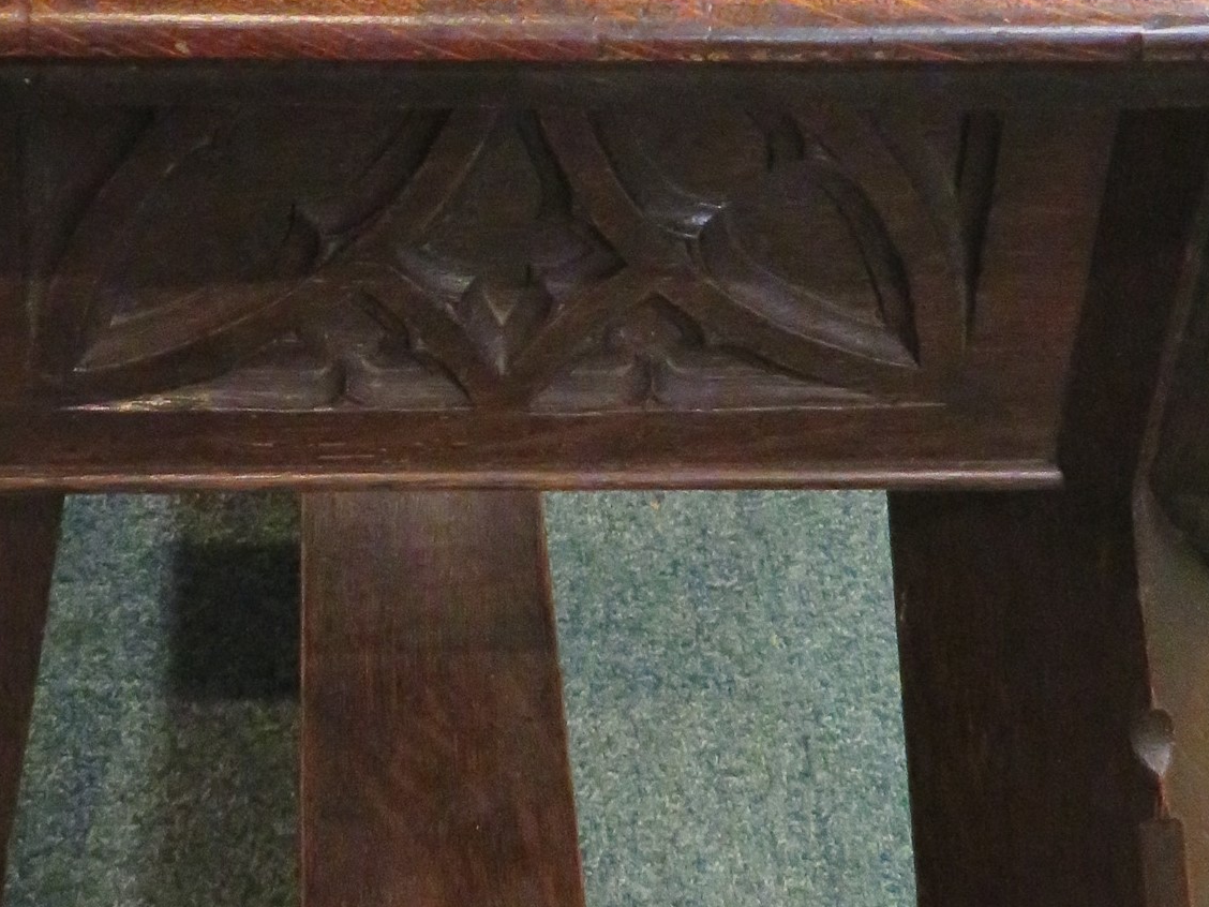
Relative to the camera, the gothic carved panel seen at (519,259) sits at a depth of 1.027 m.
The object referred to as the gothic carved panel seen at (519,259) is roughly 0.258 m long.
